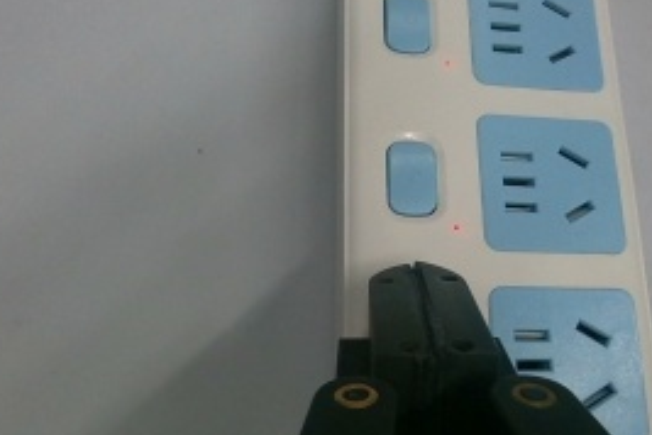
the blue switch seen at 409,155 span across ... 1.1 centimetres
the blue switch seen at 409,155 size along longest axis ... 1.8 centimetres
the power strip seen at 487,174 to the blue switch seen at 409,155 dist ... 1.9 centimetres
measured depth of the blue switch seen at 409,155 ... 12.5 centimetres
